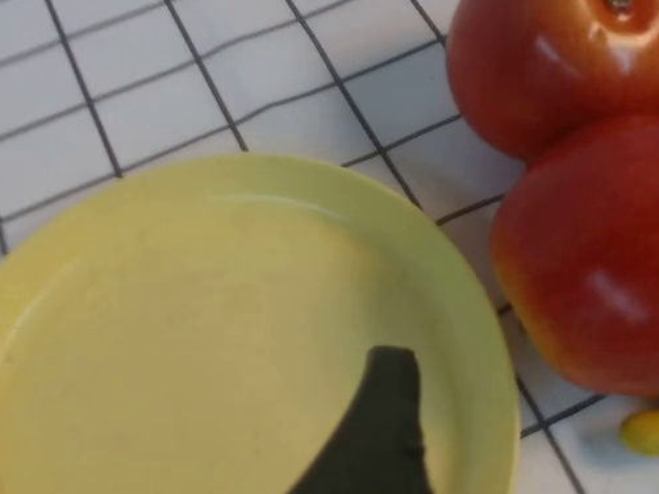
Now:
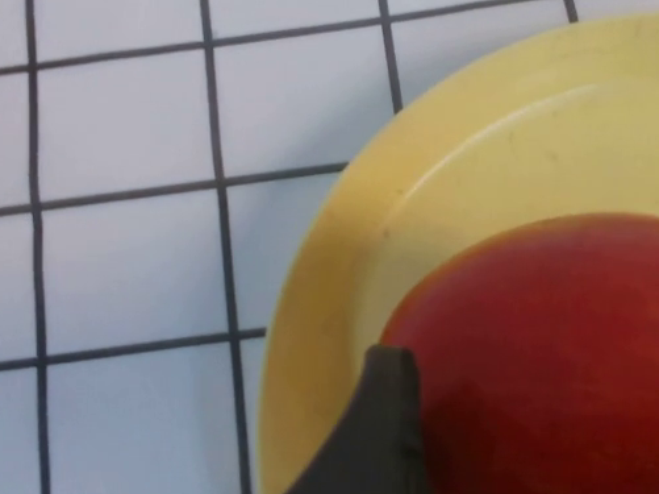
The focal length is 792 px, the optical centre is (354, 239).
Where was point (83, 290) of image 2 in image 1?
out of view
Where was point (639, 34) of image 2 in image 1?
[153, 184]
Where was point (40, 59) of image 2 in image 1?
out of view
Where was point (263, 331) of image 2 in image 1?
out of view
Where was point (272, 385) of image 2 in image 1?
out of view
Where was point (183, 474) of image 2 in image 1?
out of view
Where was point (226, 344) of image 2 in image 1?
out of view
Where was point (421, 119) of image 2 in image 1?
[14, 275]
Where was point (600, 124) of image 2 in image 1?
[149, 246]
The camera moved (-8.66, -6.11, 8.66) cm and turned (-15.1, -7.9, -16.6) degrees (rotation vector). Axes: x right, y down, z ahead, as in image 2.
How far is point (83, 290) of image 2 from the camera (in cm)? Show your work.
Same point in image 1: out of view, so can't triangulate
Depth ≈ 21.3 cm
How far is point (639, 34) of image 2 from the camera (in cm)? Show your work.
Same point in image 1: (153, 184)
Lens distortion: small
With the camera's turn undone = (153, 184) rotated by (15.1, 7.9, 16.6) degrees = (312, -71)
Shift in x = 312 - 639 = -327 px
Pixels from centre = 312 - 354 = -42 px
Depth = (focal length × move right - pixels from centre × move ahead) / shift = (792 × (-8.66) - (-42) × 8.66) / (-327) = (-6858.72 - (-363.72)) / (-327) = -6495 / (-327) = 19.9 cm
